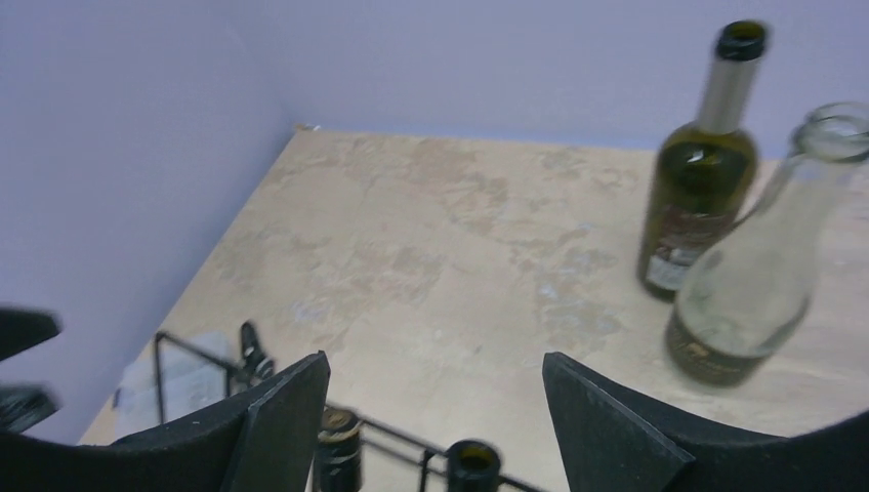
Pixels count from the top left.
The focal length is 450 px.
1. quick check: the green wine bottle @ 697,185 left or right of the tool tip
right
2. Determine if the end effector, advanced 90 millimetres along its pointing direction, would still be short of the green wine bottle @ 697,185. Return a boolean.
true
